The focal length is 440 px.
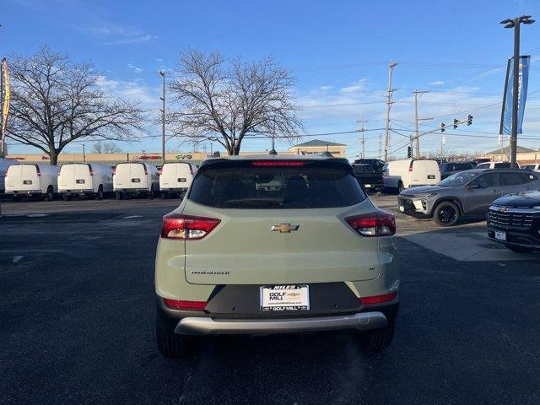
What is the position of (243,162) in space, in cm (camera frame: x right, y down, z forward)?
(-22, -33, 362)

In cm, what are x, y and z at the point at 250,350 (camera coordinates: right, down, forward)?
(-18, 135, 398)

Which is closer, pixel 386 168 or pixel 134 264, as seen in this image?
pixel 134 264

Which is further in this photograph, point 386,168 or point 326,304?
point 386,168

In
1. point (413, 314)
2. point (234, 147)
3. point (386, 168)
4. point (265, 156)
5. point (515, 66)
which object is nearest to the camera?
point (265, 156)

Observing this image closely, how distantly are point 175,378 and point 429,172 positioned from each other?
22281 millimetres

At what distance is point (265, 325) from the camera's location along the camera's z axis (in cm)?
314

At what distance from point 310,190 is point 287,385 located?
151 centimetres

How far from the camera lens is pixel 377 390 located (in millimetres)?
3248

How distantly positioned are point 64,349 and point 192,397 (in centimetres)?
162

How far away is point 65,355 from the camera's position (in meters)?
3.92

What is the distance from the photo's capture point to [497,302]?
5.37 meters

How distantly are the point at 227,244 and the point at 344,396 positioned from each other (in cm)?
139

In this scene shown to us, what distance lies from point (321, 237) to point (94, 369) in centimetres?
219

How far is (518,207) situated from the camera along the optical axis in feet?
24.7

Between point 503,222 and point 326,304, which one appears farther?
point 503,222

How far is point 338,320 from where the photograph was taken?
3207mm

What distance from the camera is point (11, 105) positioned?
30781 mm

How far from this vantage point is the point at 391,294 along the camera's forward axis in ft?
11.1

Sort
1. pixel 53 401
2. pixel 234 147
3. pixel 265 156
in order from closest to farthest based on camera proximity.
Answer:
pixel 53 401 < pixel 265 156 < pixel 234 147

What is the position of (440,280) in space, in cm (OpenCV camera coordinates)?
(251, 115, 642)

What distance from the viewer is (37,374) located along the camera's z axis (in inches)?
139

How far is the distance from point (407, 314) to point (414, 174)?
19.7 m
